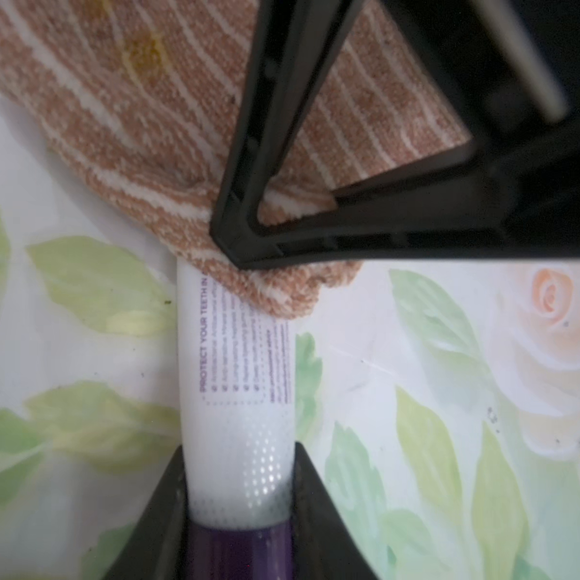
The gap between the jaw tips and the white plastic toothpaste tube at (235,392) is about 28 mm.
